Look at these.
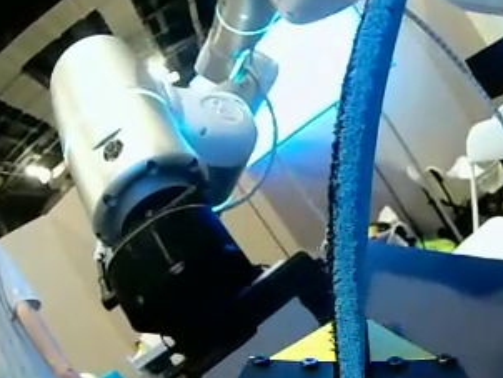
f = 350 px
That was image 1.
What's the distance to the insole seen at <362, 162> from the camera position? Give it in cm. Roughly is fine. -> approx. 7 centimeters
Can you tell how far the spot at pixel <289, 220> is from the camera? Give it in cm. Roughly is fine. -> approx. 228 centimeters
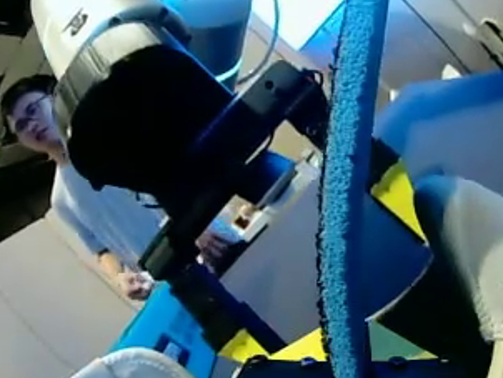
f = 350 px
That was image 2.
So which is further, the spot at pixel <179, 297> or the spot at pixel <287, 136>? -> the spot at pixel <287, 136>
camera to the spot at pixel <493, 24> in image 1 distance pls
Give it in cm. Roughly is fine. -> approx. 213 centimeters
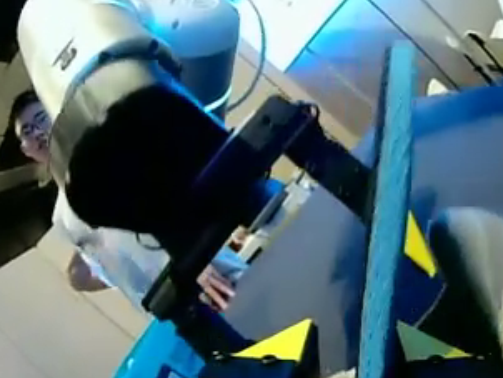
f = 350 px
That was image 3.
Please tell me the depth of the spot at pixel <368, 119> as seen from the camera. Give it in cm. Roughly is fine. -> approx. 209 centimeters
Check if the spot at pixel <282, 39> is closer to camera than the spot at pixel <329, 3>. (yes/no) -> no
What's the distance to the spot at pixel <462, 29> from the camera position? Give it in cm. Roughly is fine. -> approx. 175 centimeters
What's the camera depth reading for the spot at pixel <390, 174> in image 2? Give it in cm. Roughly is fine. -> approx. 14 centimeters
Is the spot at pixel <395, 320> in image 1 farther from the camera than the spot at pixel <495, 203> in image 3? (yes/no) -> yes
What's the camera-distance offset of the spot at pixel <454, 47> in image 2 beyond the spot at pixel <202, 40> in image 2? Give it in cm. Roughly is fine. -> approx. 144 centimeters
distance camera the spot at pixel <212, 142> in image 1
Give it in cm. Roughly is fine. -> approx. 33 centimeters
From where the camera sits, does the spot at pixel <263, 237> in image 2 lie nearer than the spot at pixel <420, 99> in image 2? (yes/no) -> no
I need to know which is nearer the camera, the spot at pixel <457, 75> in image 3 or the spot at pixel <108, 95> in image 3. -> the spot at pixel <108, 95> in image 3
